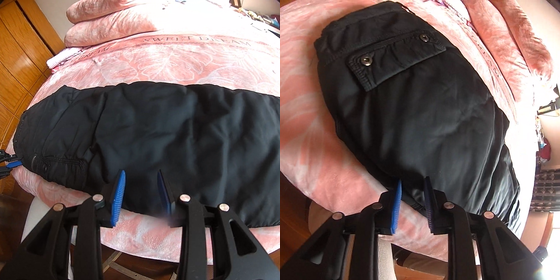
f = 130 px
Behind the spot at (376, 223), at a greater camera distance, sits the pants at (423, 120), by 0.068 meters.
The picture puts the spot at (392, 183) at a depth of 0.120 meters.
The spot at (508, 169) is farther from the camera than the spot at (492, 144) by 0.048 meters.
